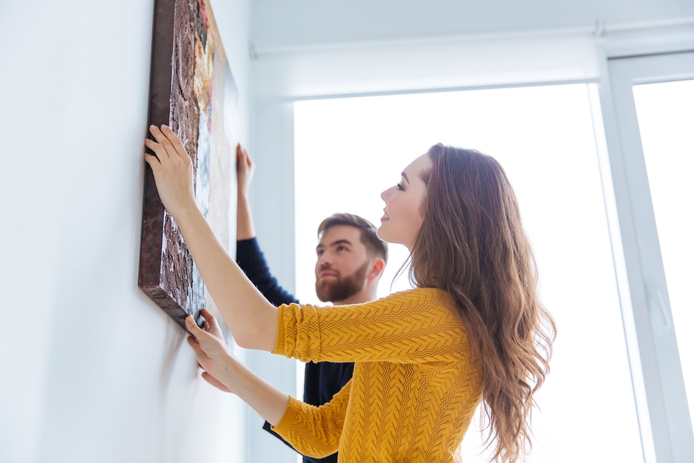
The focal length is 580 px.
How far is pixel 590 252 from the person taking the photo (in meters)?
2.29

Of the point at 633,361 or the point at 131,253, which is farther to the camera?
the point at 633,361

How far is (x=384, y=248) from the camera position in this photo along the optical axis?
2145mm

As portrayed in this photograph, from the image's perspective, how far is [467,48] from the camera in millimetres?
2369

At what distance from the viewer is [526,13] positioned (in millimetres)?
2447

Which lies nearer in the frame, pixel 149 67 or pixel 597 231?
pixel 149 67

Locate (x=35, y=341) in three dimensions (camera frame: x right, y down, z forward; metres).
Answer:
(-0.35, 0.12, 0.66)

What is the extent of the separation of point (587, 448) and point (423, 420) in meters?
1.28

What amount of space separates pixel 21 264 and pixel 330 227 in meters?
1.53

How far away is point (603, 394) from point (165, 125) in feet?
6.01

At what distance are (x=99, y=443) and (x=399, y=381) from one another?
0.54 meters

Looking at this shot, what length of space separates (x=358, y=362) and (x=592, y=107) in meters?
1.79

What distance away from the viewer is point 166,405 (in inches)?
44.4

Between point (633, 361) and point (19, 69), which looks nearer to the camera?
point (19, 69)

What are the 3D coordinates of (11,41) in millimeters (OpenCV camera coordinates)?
(-362, -205, 626)

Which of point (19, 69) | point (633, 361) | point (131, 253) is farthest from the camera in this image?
point (633, 361)

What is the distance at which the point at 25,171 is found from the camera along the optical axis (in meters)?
0.65

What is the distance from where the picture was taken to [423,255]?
3.97ft

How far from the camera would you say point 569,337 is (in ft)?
7.19

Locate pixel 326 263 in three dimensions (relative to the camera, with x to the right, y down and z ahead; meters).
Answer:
(-0.07, 0.11, 2.07)

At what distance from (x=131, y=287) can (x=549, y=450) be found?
5.50 feet

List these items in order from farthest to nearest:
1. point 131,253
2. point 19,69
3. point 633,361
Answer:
point 633,361 → point 131,253 → point 19,69

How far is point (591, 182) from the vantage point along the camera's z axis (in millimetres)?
2363
